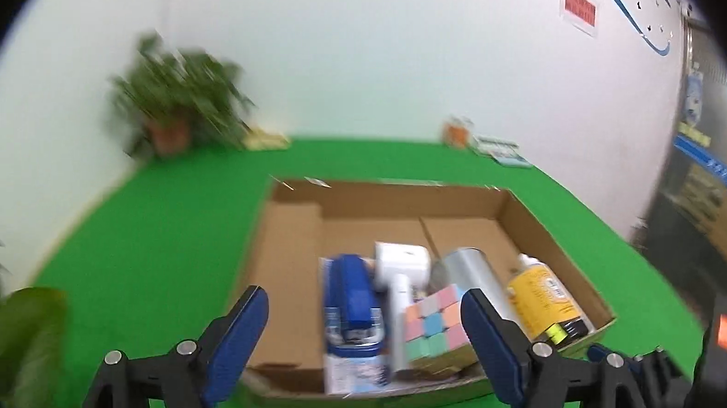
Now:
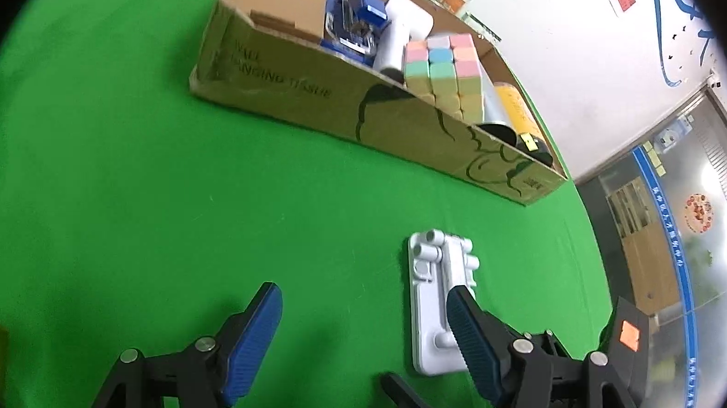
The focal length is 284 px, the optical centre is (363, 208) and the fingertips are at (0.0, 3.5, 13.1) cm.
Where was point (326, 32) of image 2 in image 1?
[331, 341]
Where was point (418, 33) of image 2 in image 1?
[418, 274]
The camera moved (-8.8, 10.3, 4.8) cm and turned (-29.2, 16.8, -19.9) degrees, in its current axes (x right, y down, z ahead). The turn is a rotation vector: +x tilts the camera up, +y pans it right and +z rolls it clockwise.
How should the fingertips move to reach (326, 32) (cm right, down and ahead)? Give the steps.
Same point in image 1: (331, 341)
Lens distortion: too large to triangulate
Depth: about 21.0 cm
Right of the camera: about -3.1 cm
Down from the camera: about -15.2 cm
Offset = (right, down, depth) - fingertips = (-3.1, -15.2, 21.0) - (0.0, 3.5, 13.1) = (-3.1, -18.7, 7.9) cm
Between the fingers? no
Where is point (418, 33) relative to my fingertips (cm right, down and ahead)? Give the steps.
Same point in image 1: (418, 274)
Lens distortion: too large to triangulate
Depth: about 25.9 cm
Right of the camera: about 6.0 cm
Down from the camera: about -18.9 cm
Offset = (right, down, depth) - fingertips = (6.0, -18.9, 25.9) - (0.0, 3.5, 13.1) = (6.0, -22.4, 12.8) cm
Between the fingers? no
